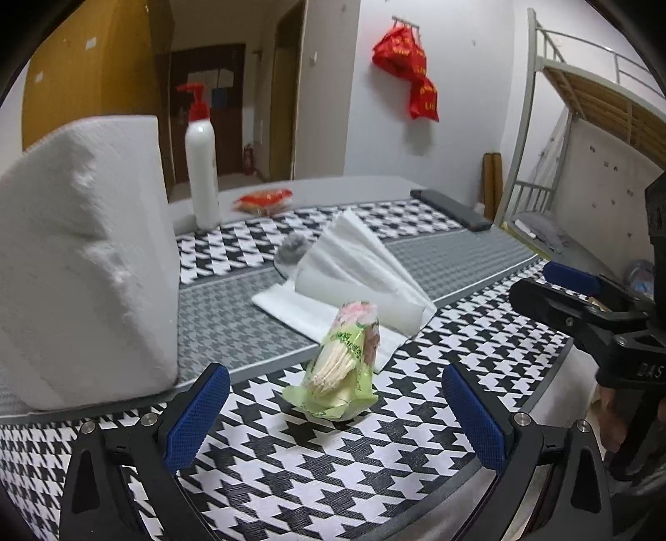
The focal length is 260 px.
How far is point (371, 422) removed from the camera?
0.454 feet

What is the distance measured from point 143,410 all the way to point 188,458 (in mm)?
99

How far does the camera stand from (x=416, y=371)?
0.17 meters

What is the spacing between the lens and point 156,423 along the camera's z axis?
0.198 ft

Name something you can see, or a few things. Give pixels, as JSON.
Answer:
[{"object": "white foam box", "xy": [83, 258]}]

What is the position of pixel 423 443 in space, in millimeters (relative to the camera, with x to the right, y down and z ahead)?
(53, 92, 126)

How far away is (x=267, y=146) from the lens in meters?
2.53

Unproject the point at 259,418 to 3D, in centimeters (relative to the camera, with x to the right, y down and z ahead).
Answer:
(-4.5, 7.6, 13.4)

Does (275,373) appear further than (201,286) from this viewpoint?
No

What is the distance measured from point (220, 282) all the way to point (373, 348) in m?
0.16

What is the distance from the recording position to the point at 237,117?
9.176ft

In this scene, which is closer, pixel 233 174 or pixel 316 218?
pixel 316 218

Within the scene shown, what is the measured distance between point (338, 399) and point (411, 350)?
0.08 m

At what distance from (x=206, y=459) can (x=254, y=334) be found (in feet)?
0.33

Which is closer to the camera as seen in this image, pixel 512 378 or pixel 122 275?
pixel 122 275

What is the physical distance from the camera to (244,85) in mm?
2529

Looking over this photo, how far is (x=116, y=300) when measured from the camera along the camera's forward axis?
0.09 meters

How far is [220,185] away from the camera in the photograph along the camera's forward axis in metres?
2.85
